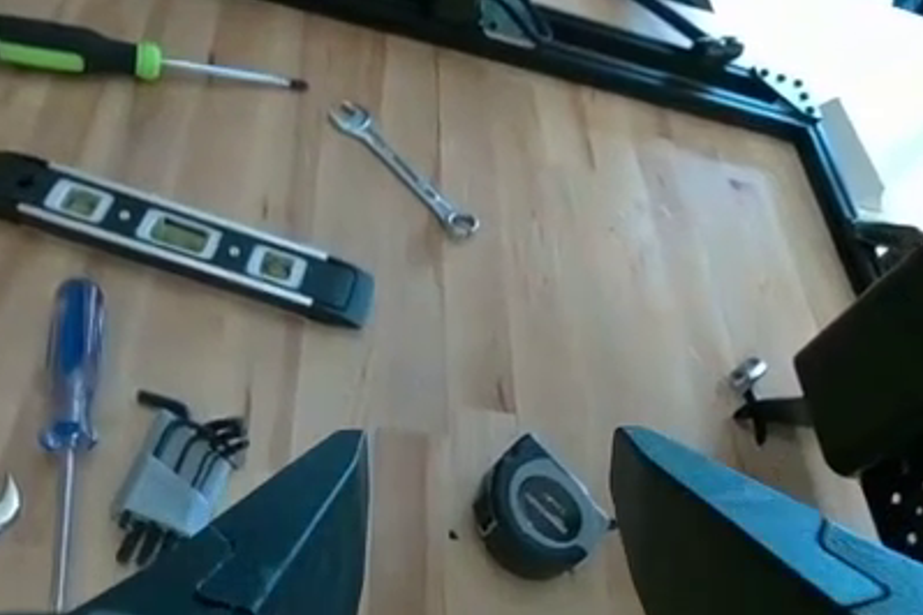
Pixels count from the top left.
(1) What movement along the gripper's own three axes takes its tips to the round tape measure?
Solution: right by 47 mm; down by 166 mm; forward by 223 mm
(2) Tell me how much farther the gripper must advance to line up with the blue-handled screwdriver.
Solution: 244 mm
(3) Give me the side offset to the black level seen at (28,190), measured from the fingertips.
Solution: left by 231 mm
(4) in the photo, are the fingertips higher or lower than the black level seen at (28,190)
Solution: lower
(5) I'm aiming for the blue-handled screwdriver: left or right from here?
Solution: left
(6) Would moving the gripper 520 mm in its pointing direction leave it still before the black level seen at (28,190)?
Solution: nope
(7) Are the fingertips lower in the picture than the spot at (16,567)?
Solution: nope
